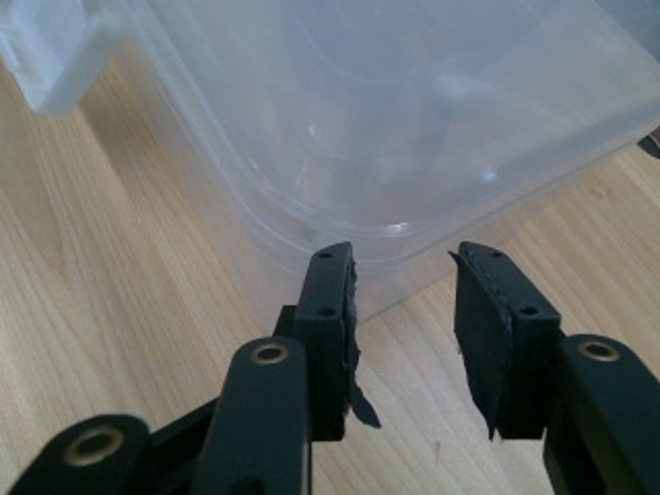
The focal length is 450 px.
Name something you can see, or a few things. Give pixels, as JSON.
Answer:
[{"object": "box", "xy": [397, 114]}]

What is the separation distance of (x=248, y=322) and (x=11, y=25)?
0.509ft

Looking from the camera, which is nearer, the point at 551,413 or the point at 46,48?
the point at 551,413

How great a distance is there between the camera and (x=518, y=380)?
7.2cm

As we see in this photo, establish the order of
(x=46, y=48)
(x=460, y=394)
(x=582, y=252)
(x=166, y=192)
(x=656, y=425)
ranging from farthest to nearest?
(x=582, y=252) → (x=166, y=192) → (x=460, y=394) → (x=46, y=48) → (x=656, y=425)

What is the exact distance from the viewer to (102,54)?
16.9 cm

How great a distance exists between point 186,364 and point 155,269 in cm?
4.7

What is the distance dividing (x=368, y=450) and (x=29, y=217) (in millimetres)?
183

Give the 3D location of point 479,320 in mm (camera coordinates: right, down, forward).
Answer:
(29, 14, 84)

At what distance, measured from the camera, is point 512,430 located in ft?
0.248

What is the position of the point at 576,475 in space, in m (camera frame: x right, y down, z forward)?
(0.037, 0.034, 0.063)

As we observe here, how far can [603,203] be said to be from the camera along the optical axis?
0.932ft

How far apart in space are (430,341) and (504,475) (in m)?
0.068

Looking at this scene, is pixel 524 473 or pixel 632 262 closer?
pixel 524 473

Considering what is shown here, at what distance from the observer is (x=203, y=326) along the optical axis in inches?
8.05

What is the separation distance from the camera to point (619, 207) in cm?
28.5

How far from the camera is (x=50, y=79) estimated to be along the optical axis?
0.176 meters

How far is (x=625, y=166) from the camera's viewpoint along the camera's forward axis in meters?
0.305
